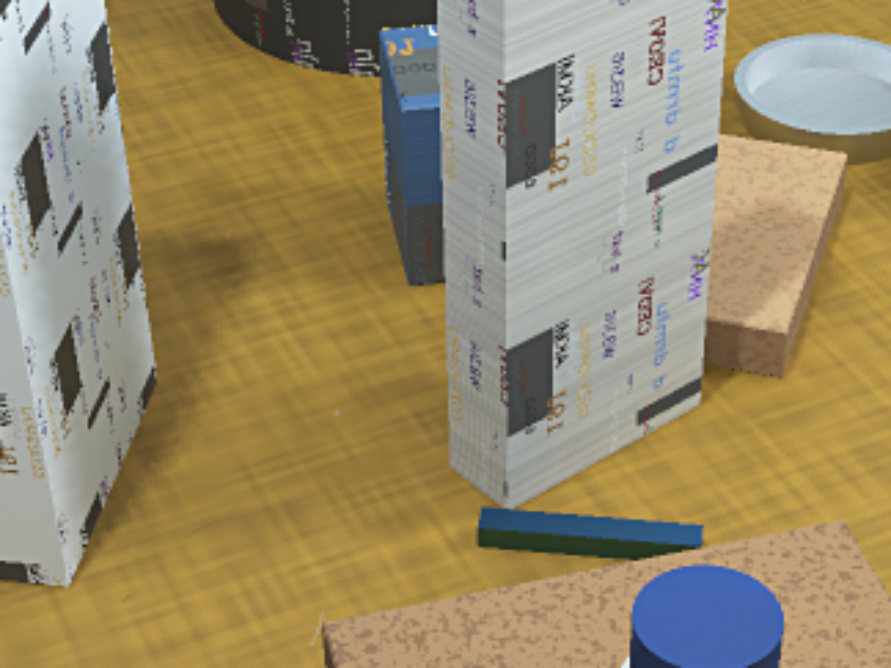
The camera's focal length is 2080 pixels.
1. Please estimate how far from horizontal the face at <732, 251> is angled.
0 deg
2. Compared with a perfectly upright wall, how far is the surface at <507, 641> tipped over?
90 deg
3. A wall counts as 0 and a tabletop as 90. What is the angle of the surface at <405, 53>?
89 deg
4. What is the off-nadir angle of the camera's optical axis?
53 deg
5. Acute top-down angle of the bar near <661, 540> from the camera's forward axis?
80 deg
